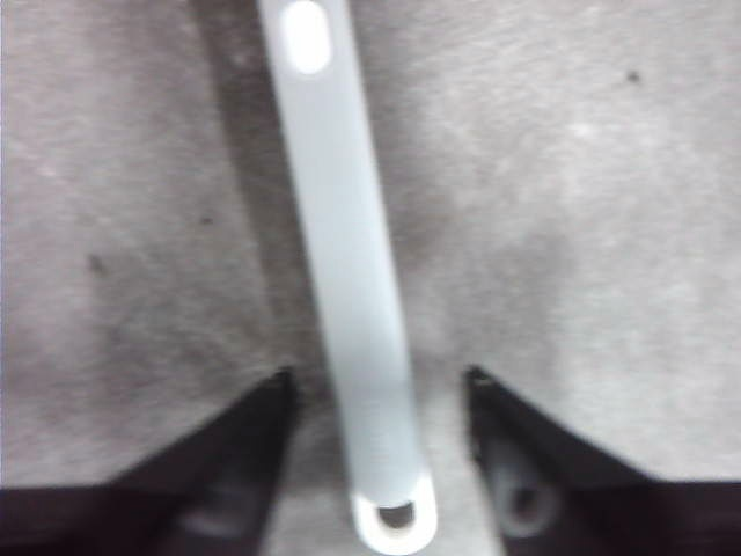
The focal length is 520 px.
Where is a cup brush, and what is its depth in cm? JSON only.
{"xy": [349, 290], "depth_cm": 12.1}
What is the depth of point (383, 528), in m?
0.135
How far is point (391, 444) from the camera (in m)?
0.127
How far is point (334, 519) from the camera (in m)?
0.137
